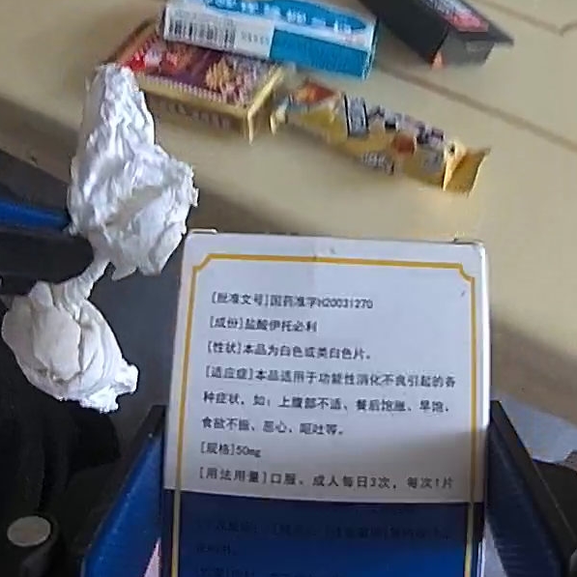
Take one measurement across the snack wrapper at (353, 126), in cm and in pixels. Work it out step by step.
Actual size ≈ 10.1 cm
Edge pixels: (280, 98), (475, 175)
Size in pixels = √((475 − 280)² + (175 − 98)²) = 210 px
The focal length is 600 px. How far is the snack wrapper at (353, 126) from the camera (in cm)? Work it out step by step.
Distance = focal length × actual size ÷ size in pixels = 600 × 10.1 ÷ 210 = 28.9 cm
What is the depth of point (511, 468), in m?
0.090
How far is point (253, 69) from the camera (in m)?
0.294
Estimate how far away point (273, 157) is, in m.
0.297
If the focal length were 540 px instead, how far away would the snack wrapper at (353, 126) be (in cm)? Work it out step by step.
Distance = focal length × actual size ÷ size in pixels = 540 × 10.1 ÷ 210 = 26.0 cm
